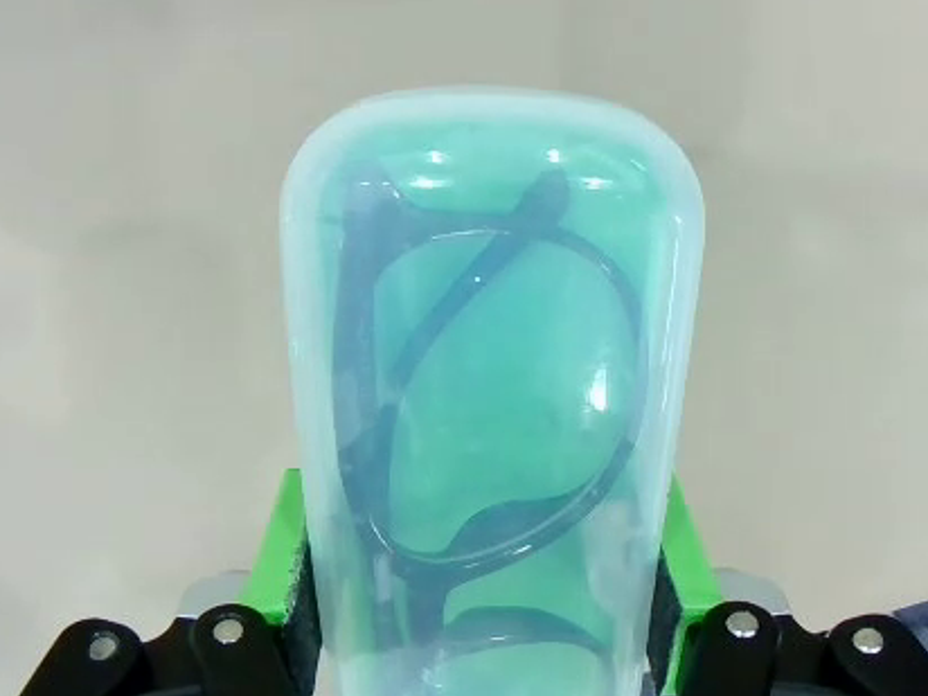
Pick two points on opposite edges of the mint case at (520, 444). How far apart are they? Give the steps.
True span ~ 5.6 cm
Opposite edges: (302, 444), (672, 444)
Span in pixels = 672 - 302 = 370 px
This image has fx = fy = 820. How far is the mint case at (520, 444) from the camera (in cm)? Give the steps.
Depth = focal length * true span / span in pixels = 820 * 5.6 / 370 = 12.4 cm
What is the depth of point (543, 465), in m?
0.120
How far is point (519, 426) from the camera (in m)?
0.118
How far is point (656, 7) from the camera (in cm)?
26.8
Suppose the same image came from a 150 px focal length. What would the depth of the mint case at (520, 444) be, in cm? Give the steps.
Depth = focal length * true span / span in pixels = 150 * 5.6 / 370 = 2.3 cm
